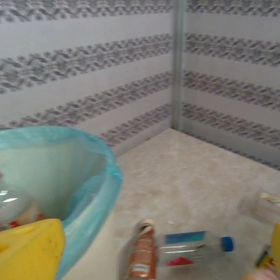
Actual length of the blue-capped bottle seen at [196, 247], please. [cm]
15.7 cm
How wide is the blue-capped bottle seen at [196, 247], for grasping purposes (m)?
0.060 m
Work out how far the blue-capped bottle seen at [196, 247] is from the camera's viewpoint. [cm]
50.4 cm
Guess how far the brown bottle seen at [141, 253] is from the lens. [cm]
45.8 cm
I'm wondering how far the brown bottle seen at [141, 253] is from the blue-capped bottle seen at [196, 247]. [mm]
120 mm
